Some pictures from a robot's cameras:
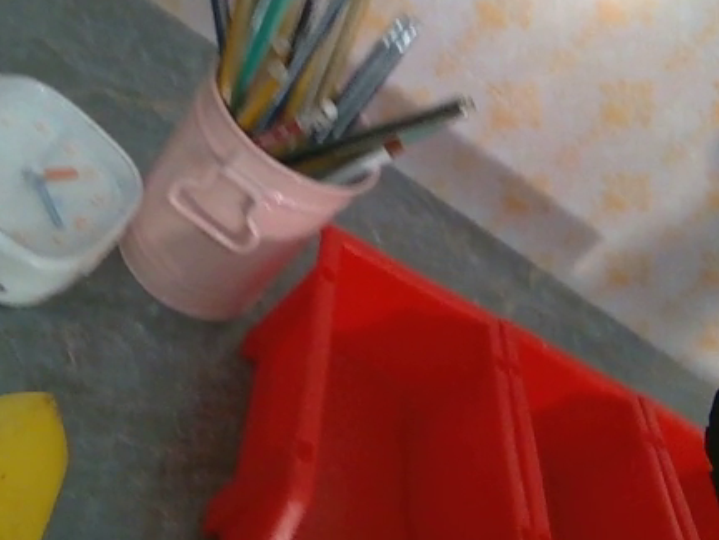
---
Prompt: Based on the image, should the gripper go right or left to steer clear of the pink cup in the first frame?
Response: right

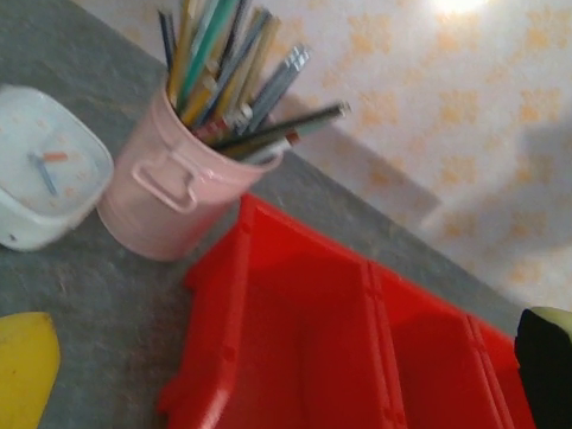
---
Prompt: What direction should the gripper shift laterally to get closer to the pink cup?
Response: left

